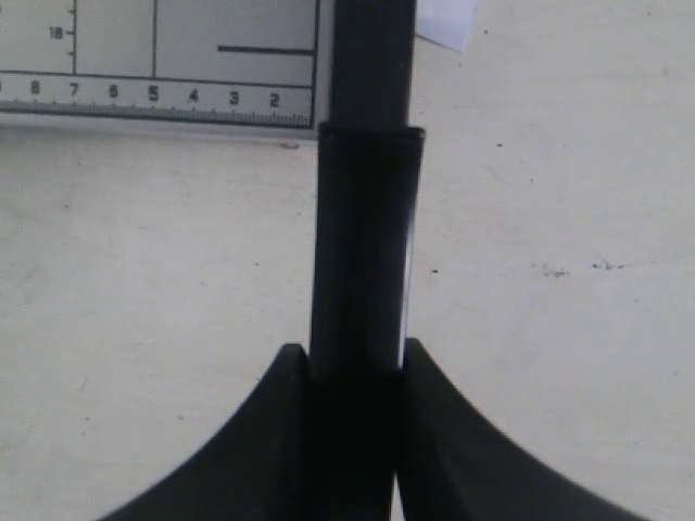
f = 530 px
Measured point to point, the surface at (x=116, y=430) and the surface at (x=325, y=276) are 132 millimeters apart.
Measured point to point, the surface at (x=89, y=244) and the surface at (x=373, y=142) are 128 millimeters apart.
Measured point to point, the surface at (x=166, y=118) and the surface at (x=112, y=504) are 138 millimeters apart.
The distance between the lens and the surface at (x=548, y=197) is 166 millimeters.
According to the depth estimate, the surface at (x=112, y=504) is 188 millimeters from the camera.
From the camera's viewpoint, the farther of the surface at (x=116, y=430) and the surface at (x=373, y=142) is the surface at (x=116, y=430).
